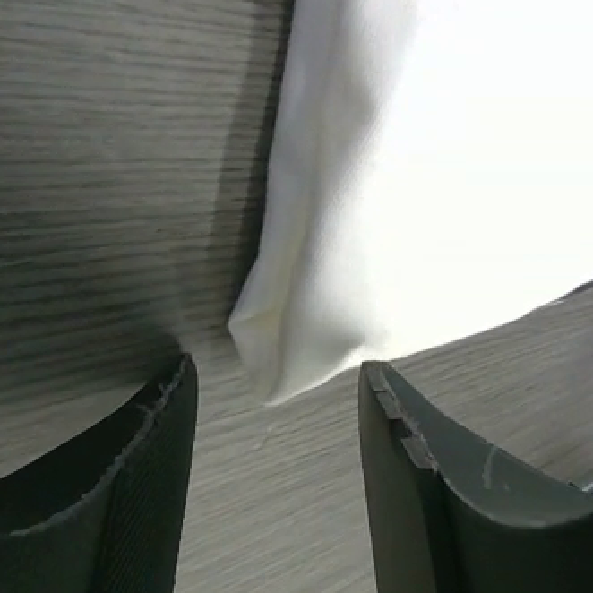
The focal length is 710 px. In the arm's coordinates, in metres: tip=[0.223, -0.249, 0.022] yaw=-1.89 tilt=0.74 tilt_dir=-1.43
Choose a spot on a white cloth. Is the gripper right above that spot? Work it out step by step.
White cloth: pixel (455, 189)
Going straight down, the gripper lands at: (279, 373)
Error right in the image ≈ 0.046 m
Error up in the image ≈ 0.031 m
Image right, in the arm's axes = (cos(yaw), sin(yaw)) = (cos(-1.89), sin(-1.89)) = (-0.314, -0.949)
Image up, in the arm's axes = (-sin(yaw), cos(yaw)) = (0.949, -0.314)
Move = error right · image right + error up · image up = 0.046 · (-0.314, -0.949) + 0.031 · (0.949, -0.314) = (0.015, -0.053) m
Goal = tip + move = (0.223, -0.249) + (0.015, -0.053) = (0.238, -0.302) m
Length of the move = √(0.015² + (-0.053)²) = 0.055 m
Lined up (within 0.02 m)? 0.055 ≥ 0.02, so no
